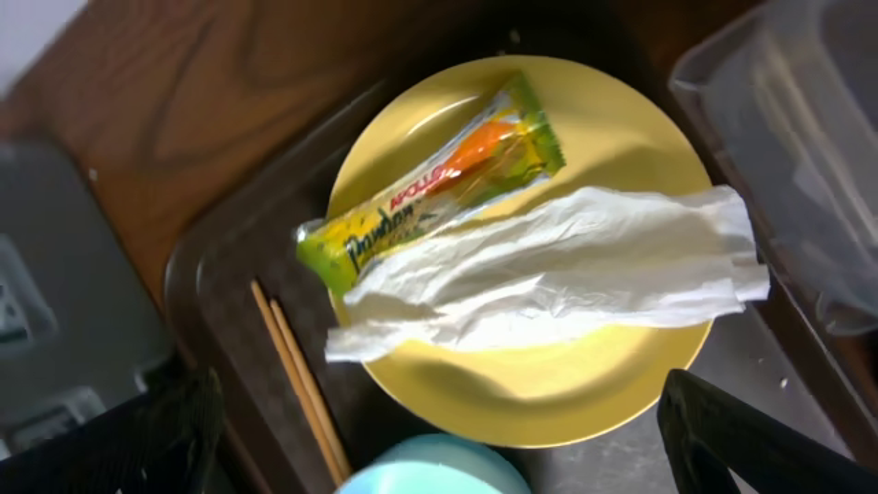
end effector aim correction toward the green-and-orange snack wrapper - 2 millimetres to the left and 3 millimetres up
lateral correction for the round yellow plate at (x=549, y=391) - Right
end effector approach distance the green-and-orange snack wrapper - 138 millimetres
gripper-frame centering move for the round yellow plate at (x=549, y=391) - 59 millimetres to the right and 94 millimetres down
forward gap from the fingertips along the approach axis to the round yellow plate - 106 millimetres
